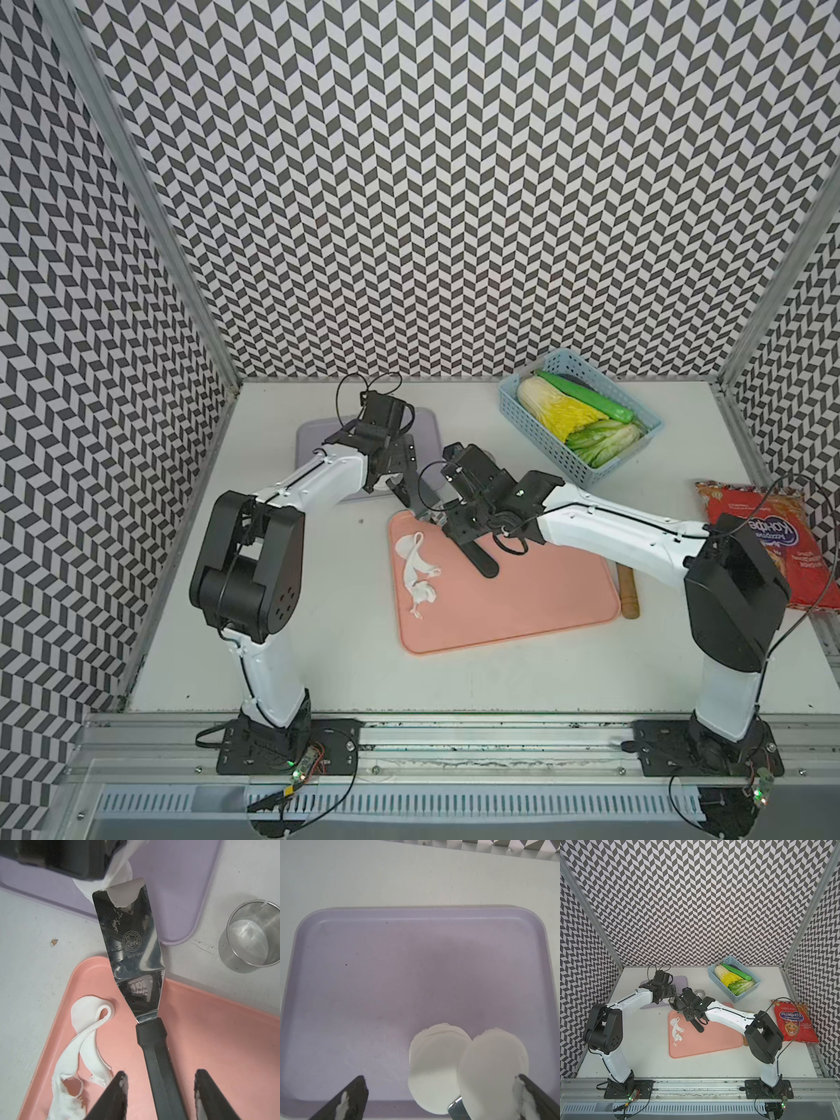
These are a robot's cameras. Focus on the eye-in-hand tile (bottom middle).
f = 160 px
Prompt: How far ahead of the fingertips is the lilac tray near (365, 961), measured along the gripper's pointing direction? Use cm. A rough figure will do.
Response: ~14 centimetres

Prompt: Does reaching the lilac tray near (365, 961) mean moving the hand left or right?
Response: left

